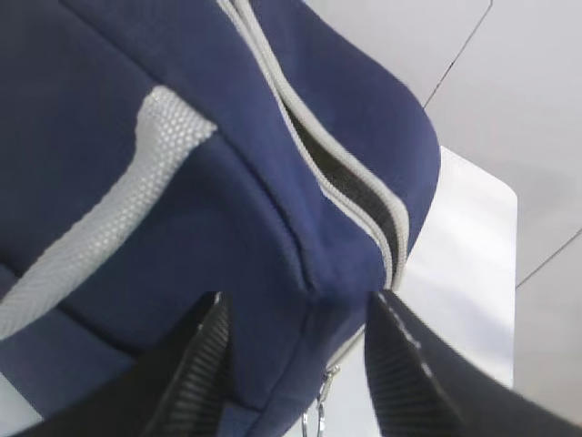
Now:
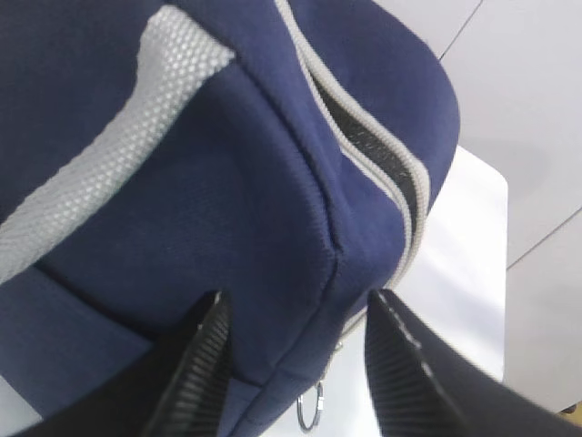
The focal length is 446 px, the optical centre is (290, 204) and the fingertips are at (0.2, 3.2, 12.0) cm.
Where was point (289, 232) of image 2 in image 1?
[269, 276]
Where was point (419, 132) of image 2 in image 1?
[399, 169]
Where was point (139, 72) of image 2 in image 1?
[137, 143]
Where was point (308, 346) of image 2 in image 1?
[297, 375]
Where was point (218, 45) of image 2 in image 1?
[202, 119]
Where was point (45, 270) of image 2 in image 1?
[64, 310]
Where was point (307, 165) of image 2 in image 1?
[282, 219]
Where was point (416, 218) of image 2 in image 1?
[397, 250]
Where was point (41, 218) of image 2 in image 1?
[58, 268]
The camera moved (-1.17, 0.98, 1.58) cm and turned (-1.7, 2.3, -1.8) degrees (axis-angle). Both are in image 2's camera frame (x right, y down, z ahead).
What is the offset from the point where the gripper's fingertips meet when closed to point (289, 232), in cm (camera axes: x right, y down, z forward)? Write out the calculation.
Same point in image 1: (269, 276)
Lens distortion: small
Corrected for the turn = (269, 276) rotated by (1.7, -2.3, 1.8) degrees = (249, 262)
Disparity in x = 249 - 289 = -40 px
Pixels from centre = 249 - 290 = -41 px
Depth = (focal length × move right - pixels from centre × move ahead) / disparity = (446 × (-1.17) - (-41) × 1.58) / (-40) = (-521.82 - (-64.78)) / (-40) = -457.04 / (-40) = 11.4 cm
Right of the camera = (x - centre x) × depth / focal length = (289 - 290) × 11.4 / 446 = 0.0 cm
Down from the camera = (y - centre y) × depth / focal length = (232 - 204) × 11.4 / 446 = 0.7 cm
From the fingertips = (right, down, depth) - fingertips = (0.0, 0.7, 11.4) - (0.2, 3.2, 12.0) = (-0.2, -2.5, -0.6) cm
Between the fingers? no
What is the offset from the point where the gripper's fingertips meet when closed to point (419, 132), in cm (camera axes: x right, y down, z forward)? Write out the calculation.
Same point in image 1: (399, 169)
Lens distortion: small
Corrected for the turn = (399, 169) rotated by (1.7, -2.3, 1.8) degrees = (382, 159)
Disparity in x = 382 - 419 = -37 px
Pixels from centre = 382 - 290 = 92 px
Depth = (focal length × move right - pixels from centre × move ahead) / disparity = (446 × (-1.17) - 92 × 1.58) / (-37) = (-521.82 - 145.36) / (-37) = -667.18 / (-37) = 18.0 cm
Right of the camera = (x - centre x) × depth / focal length = (419 - 290) × 18.0 / 446 = 5.2 cm
Down from the camera = (y - centre y) × depth / focal length = (132 - 204) × 18.0 / 446 = -2.9 cm
From the fingertips = (right, down, depth) - fingertips = (5.2, -2.9, 18.0) - (0.2, 3.2, 12.0) = (5.0, -6.1, 6.0) cm
Between the fingers? no
